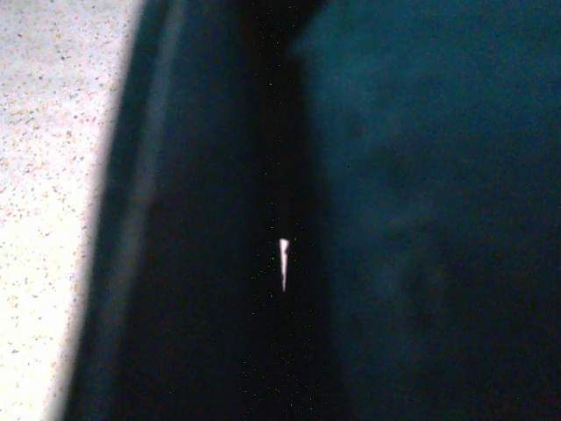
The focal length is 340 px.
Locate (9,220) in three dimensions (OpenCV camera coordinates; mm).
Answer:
(-214, 8, 267)

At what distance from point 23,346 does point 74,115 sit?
0.184 m

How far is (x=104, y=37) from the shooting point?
312 mm

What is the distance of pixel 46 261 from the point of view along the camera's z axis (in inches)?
9.99

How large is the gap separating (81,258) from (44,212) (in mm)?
53

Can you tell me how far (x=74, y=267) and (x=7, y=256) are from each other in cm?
5.7

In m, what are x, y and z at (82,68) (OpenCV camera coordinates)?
(-0.177, -0.127, 0.303)

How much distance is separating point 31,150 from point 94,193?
0.075 meters

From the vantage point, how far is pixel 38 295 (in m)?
0.247

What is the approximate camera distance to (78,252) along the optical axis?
25.4cm

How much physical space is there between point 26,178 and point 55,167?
2.5 centimetres

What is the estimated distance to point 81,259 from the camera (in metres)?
0.252

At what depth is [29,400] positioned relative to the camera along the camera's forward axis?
0.226 m

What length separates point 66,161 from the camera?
10.92 inches

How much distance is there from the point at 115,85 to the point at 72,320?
0.638 feet

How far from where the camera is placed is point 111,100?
0.290m

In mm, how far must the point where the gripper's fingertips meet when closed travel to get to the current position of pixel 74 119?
286

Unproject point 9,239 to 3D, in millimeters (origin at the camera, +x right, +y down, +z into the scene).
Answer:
(-210, 23, 262)

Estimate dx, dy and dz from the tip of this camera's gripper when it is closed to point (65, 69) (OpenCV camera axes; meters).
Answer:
(-0.196, -0.161, 0.212)

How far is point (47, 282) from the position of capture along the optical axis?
0.249 meters
